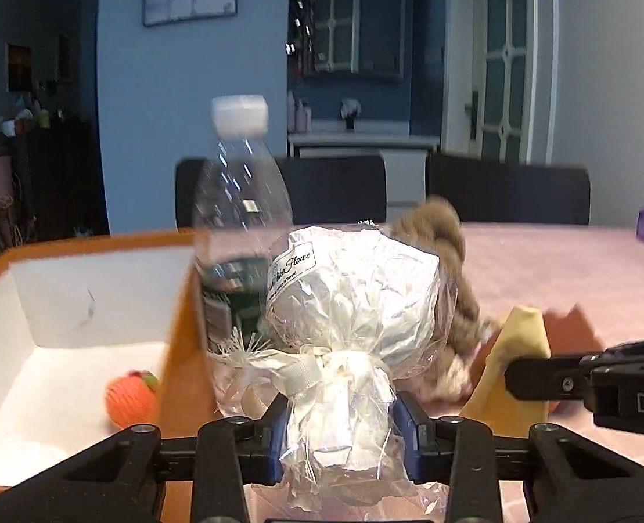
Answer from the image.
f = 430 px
The distance from the camera to the spot at pixel 614,2 is 84 cm.
The distance from the camera to the spot at pixel 91,3 is 323 cm.
The distance from the camera to the spot at pixel 521,227 is 82 cm.
The distance from the camera to the spot at pixel 342,141 is 209 cm.
